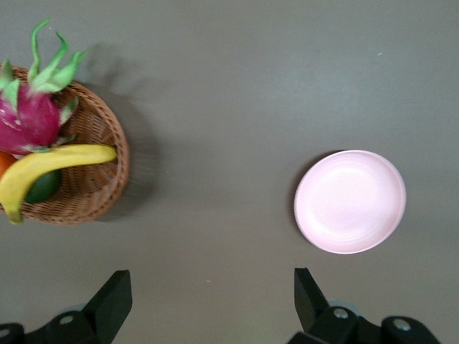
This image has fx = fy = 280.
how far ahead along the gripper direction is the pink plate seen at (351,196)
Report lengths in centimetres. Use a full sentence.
Only counting the approach direction, the pink plate seen at (351,196) is forward of the fingertip plane by 34.6 centimetres.
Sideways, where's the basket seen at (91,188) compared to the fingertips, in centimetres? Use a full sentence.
Relative to the jaws, the side-to-side position of the basket seen at (91,188) is 24.3 centimetres to the left.
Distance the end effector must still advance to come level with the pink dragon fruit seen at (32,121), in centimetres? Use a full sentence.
Moving straight along its axis, the tool tip reaches the level of the pink dragon fruit seen at (32,121) after 25.1 centimetres.
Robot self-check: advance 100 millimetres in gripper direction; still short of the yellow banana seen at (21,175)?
yes
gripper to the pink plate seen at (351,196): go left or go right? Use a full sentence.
Aligning the TCP with the pink plate seen at (351,196) requires a shift to the right.
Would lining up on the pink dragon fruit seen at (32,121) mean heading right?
no
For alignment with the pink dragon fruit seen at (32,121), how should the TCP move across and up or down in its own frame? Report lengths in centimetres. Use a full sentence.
To line the gripper up with the pink dragon fruit seen at (32,121) in its own frame, it should move 27.5 centimetres to the left and 10.7 centimetres up.
